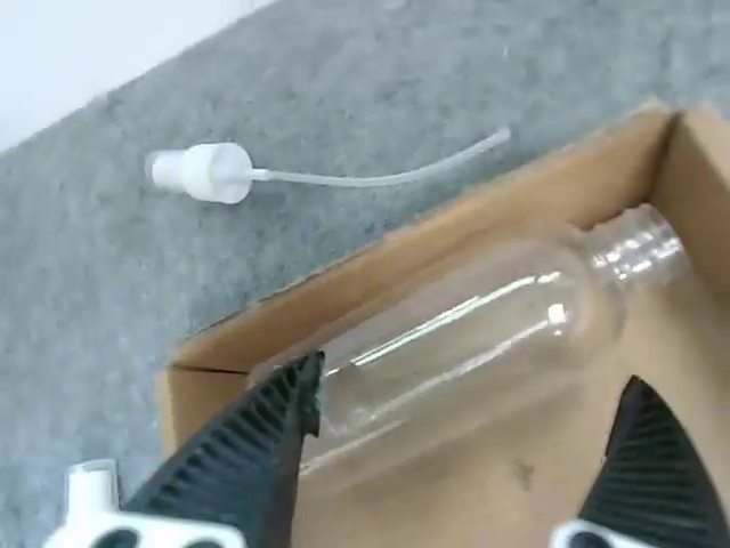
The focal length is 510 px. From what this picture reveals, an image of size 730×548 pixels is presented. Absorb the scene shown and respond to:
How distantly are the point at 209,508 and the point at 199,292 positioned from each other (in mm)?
126

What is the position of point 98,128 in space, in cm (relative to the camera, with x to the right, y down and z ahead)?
(-13.4, -7.0, 24.7)

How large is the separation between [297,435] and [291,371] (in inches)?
0.69

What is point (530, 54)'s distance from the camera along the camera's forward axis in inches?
6.37

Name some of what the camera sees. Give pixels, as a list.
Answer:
- clear bottle [479,331]
- cardboard box [376,268]

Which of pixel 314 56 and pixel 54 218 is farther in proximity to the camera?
pixel 54 218

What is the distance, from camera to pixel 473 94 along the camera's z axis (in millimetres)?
167

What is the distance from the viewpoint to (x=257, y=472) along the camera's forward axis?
0.298 feet

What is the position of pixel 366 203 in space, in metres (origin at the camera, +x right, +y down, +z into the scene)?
(-0.004, -0.024, 0.177)

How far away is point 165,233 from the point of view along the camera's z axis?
212 millimetres

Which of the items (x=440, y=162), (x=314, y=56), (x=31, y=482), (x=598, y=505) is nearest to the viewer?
(x=598, y=505)

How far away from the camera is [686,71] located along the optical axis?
0.138 meters

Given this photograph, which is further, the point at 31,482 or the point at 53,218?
the point at 53,218

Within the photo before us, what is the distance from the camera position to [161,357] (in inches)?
7.89

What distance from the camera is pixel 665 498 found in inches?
3.24

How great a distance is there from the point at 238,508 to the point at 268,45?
0.589ft

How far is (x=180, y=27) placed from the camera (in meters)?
0.223

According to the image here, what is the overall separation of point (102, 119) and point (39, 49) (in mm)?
37
